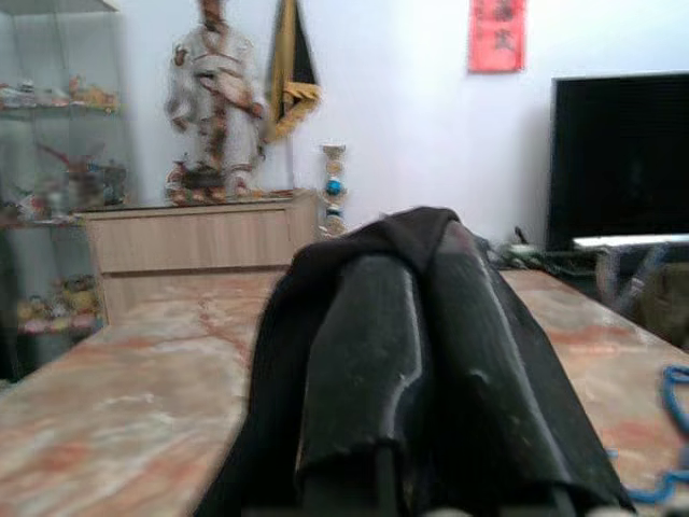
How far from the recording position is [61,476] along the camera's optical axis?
37.0 centimetres

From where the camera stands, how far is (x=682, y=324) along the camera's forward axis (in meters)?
0.86

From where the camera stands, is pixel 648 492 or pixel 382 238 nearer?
pixel 382 238

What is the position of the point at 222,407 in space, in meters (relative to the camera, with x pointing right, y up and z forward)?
(-0.134, -0.171, 0.477)

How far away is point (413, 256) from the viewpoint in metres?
0.08

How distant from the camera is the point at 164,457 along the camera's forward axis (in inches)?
15.51

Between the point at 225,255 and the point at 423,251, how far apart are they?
1.14 metres

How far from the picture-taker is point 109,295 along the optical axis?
1198 millimetres

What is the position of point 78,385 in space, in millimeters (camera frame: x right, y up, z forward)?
(-329, -164, 533)

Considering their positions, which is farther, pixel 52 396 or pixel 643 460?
pixel 52 396

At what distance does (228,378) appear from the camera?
54.5cm

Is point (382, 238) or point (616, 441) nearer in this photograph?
point (382, 238)

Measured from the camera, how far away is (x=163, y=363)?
0.59 meters

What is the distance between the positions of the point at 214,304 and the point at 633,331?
29.04 inches

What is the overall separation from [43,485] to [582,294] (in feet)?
3.05

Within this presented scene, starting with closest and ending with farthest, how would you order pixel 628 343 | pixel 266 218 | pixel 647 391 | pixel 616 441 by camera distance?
pixel 616 441
pixel 647 391
pixel 628 343
pixel 266 218

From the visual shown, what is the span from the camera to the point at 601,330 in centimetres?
70.2

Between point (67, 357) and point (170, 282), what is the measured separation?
0.58m

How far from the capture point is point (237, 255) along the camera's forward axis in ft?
3.82

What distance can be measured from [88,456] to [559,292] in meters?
0.87

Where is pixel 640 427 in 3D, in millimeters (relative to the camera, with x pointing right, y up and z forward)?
(291, -172, 423)

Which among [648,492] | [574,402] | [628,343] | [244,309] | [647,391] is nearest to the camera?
[574,402]

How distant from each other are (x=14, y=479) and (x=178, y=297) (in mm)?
542
